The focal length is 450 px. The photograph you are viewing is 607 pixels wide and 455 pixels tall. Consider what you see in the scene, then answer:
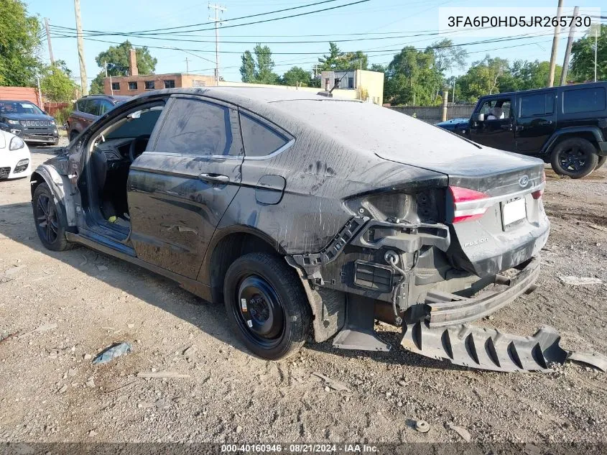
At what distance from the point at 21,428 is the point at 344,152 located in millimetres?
2275

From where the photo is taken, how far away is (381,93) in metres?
61.8

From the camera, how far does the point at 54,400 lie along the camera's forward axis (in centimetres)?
261

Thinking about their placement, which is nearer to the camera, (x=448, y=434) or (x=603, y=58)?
(x=448, y=434)

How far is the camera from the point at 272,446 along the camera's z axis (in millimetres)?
2266

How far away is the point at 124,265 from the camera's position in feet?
15.5

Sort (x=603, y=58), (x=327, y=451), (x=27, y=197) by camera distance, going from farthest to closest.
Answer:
1. (x=603, y=58)
2. (x=27, y=197)
3. (x=327, y=451)

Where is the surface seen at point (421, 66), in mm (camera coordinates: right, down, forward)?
(18962, -25900, 72500)

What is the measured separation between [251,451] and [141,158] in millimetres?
2477

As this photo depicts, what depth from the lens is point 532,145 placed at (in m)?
10.5

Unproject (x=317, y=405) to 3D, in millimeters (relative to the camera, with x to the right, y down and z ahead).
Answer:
(78, 1015, 2566)

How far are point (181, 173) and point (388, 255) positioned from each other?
174cm

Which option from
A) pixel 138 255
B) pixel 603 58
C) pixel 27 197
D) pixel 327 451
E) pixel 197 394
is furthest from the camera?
pixel 603 58

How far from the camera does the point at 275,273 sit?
273cm

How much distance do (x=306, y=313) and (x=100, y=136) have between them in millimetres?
3154

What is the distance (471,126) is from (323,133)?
9932 millimetres

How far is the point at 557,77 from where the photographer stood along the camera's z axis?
66312 millimetres

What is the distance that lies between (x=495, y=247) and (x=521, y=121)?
9258mm

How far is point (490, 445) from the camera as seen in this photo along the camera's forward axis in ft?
7.38

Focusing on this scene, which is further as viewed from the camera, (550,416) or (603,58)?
(603,58)

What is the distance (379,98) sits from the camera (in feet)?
197

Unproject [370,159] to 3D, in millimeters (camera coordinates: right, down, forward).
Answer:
(366, -370, 2469)

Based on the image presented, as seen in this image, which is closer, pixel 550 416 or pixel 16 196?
pixel 550 416
